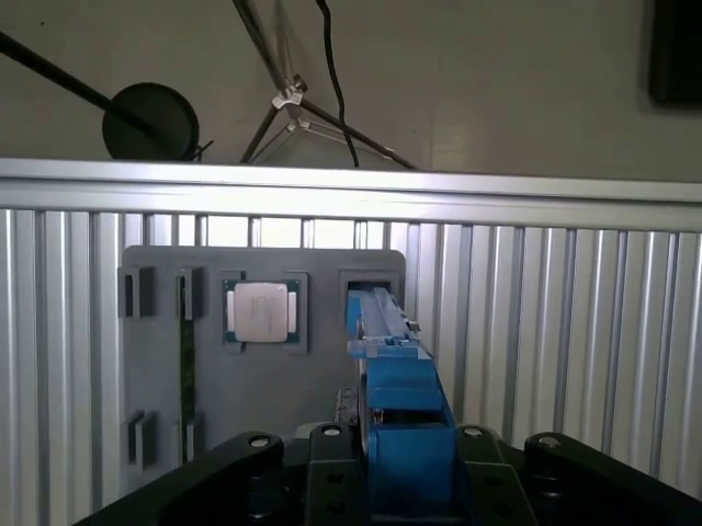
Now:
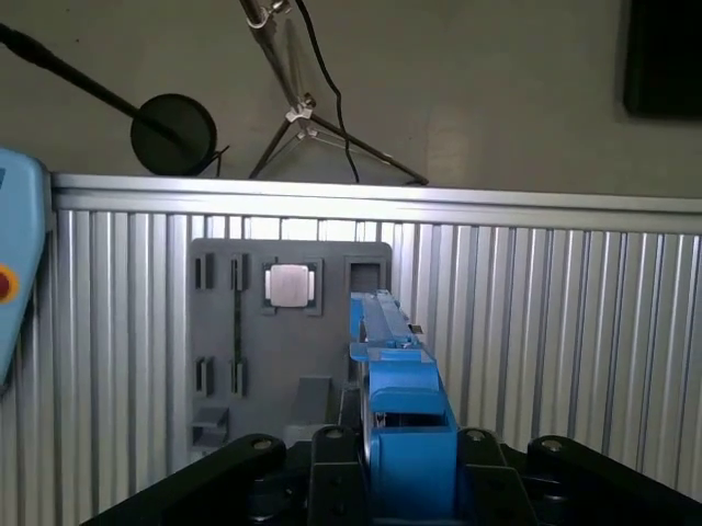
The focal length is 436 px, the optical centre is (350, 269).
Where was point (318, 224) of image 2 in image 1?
[302, 225]
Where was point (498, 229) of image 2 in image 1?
[550, 231]
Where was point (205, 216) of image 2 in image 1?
[144, 215]
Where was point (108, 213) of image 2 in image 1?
[7, 210]
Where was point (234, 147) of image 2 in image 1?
[217, 142]
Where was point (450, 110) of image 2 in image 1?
[458, 100]
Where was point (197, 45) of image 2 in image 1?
[177, 29]
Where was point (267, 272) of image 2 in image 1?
[229, 293]
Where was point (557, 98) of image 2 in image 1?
[576, 87]
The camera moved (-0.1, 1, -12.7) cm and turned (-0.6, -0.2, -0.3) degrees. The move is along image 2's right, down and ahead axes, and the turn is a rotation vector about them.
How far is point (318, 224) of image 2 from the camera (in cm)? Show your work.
In image 1: (302, 225)
Lens distortion: small
Corrected for the turn = (302, 225) rotated by (0.6, 0.2, 0.3) degrees = (304, 220)
Shift in x = 304 - 318 = -14 px
Pixels from centre = 304 - 350 = -46 px
Depth = (focal length * move right - pixels from centre * move ahead) / shift = (436 * (-0.1) - (-46) * (-12.7)) / (-14) = (-43.6 - 584.2) / (-14) = -627.8 / (-14) = 44.8 cm
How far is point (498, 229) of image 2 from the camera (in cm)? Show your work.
In image 1: (550, 231)
Lens distortion: small
Corrected for the turn = (550, 231) rotated by (0.6, 0.2, 0.3) degrees = (552, 227)
Shift in x = 552 - 498 = 54 px
Pixels from centre = 552 - 350 = 202 px
Depth = (focal length * move right - pixels from centre * move ahead) / shift = (436 * (-0.1) - 202 * (-12.7)) / 54 = (-43.6 - (-2565.4)) / 54 = 2521.8 / 54 = 46.7 cm
